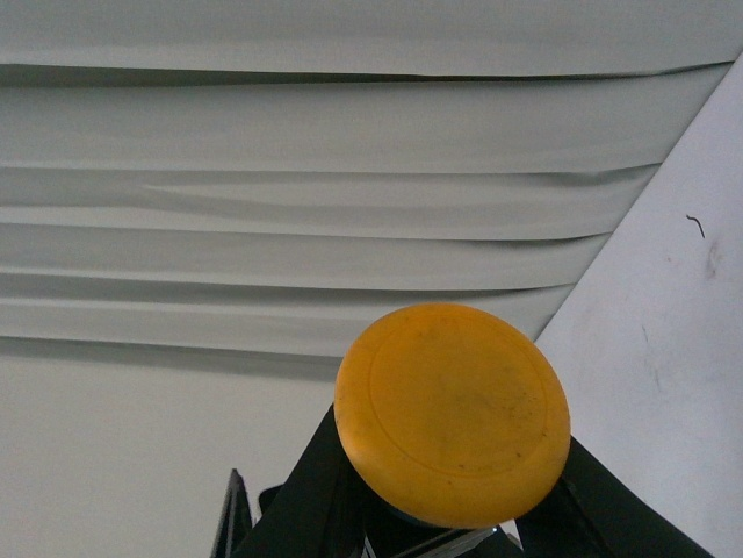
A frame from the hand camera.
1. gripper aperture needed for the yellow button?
about 36 millimetres
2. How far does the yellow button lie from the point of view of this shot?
about 67 millimetres
